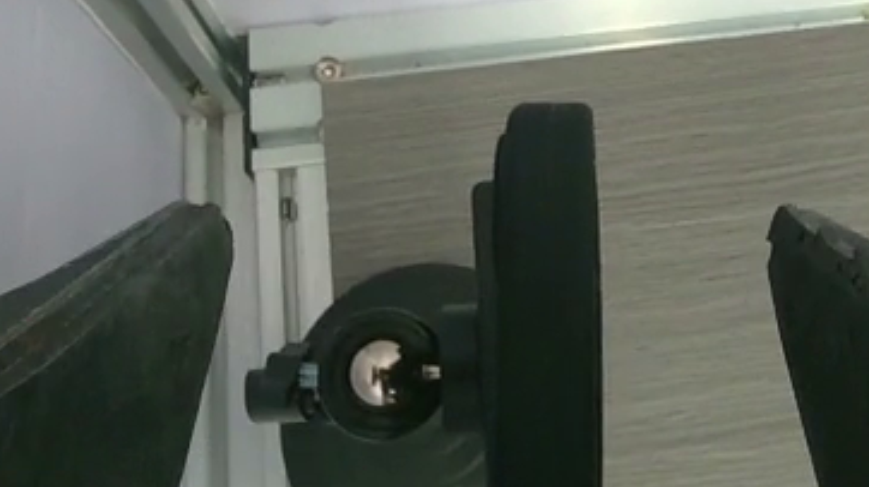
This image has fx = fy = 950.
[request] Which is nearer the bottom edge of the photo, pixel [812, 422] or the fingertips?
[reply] pixel [812, 422]
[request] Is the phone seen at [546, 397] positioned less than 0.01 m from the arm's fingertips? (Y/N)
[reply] N
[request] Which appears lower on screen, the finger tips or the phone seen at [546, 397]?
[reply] the phone seen at [546, 397]
